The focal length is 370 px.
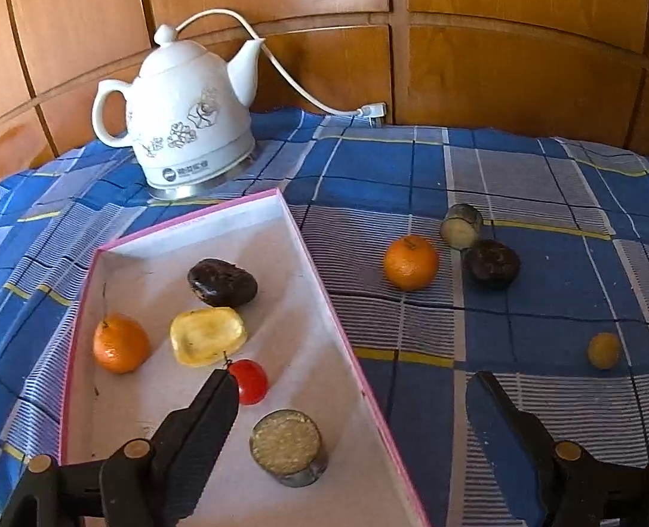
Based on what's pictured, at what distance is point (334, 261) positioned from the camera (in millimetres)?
291

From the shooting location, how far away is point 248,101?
1.295 feet

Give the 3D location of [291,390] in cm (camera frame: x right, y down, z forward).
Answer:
(-2.0, 7.5, 20.9)

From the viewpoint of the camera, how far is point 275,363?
0.737ft

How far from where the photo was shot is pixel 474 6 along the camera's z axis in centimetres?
36.5

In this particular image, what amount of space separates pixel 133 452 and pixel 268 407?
0.141 m

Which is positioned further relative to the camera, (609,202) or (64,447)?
(609,202)

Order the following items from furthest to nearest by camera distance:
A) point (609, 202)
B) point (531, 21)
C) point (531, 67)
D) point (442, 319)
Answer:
1. point (531, 67)
2. point (531, 21)
3. point (609, 202)
4. point (442, 319)

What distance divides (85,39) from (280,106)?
16.46 inches

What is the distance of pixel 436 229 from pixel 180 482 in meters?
0.290

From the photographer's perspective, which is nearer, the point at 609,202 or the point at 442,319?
the point at 442,319

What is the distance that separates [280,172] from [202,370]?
0.257m

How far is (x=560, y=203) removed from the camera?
329 millimetres

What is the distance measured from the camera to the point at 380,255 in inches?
11.54

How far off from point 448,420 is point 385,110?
43.7 centimetres

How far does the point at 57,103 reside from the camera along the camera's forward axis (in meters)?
0.577

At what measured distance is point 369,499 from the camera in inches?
6.15

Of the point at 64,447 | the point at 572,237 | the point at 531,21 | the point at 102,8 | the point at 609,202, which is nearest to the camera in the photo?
the point at 64,447

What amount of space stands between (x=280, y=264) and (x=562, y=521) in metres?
0.262

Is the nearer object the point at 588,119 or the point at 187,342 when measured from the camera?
the point at 187,342

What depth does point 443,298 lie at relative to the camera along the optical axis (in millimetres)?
254

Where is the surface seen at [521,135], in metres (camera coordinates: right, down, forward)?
(0.293, -0.196, 0.472)

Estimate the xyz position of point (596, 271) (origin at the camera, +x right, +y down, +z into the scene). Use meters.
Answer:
(0.236, 0.005, 0.255)
